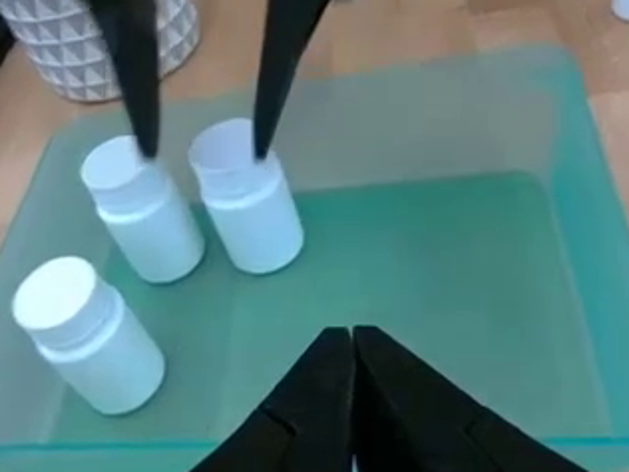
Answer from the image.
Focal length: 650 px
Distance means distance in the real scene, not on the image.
Prompt: Kindly provide the distance between pixel x=560, y=297 and pixel x=393, y=220.
Response: 0.088 metres

Prompt: From the camera's viewpoint, is pixel x=130, y=20 closer in than pixel x=560, y=297? Write 1 for yes and 0 for no.
Response: 1

Prompt: Give me the range from the camera to pixel x=116, y=249.
Response: 0.353 metres

